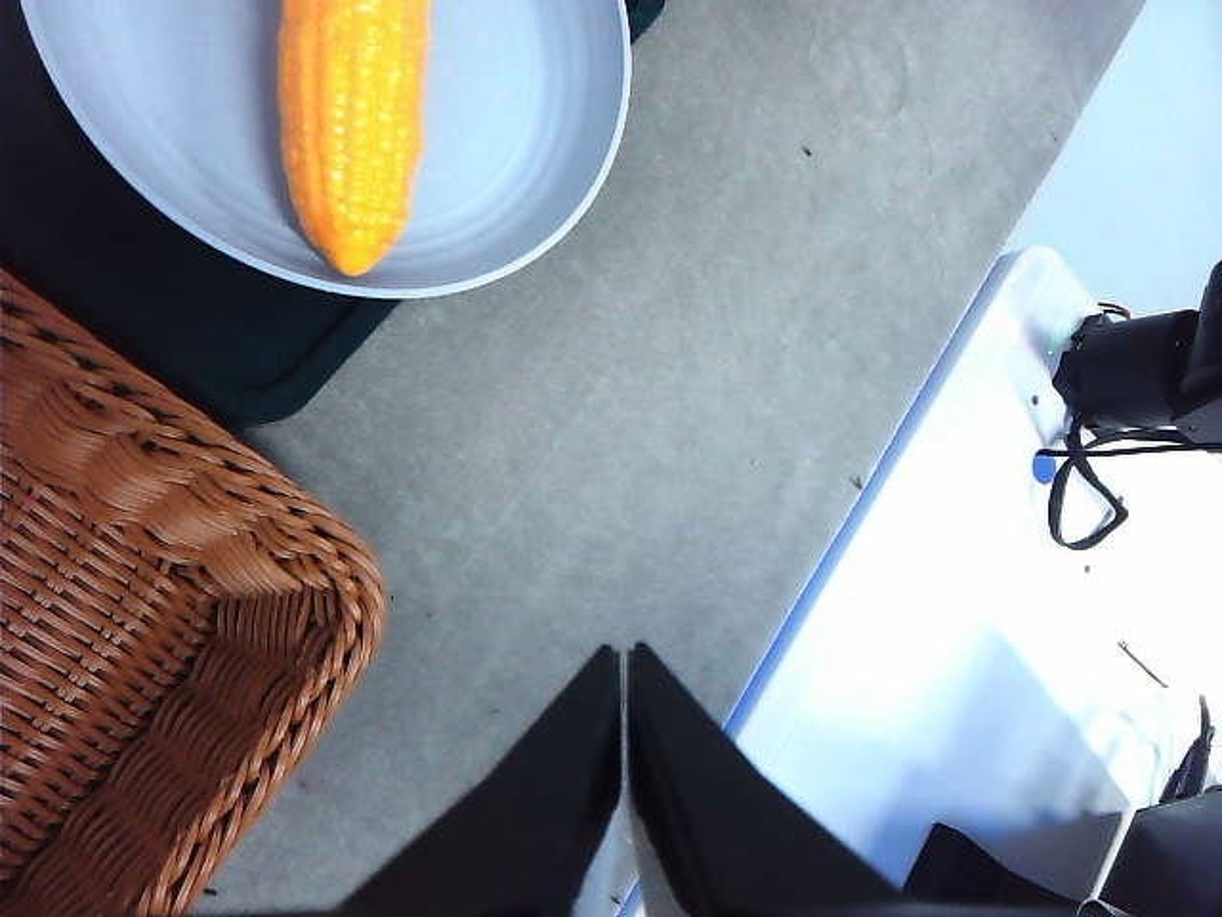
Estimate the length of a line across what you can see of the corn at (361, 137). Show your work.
Real span ≈ 4.4 cm
Edge pixels: (281, 137), (422, 137)
Span in pixels = 422 - 281 = 141 px
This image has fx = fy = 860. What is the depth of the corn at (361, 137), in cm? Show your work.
Distance = focal length · real span / span in pixels = 860 · 4.4 / 141 = 26.8 cm
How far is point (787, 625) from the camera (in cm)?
41.1
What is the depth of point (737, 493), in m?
0.399
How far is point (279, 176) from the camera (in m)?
0.306
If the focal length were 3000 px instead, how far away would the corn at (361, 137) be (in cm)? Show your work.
Distance = focal length · real span / span in pixels = 3000 · 4.4 / 141 = 93.6 cm
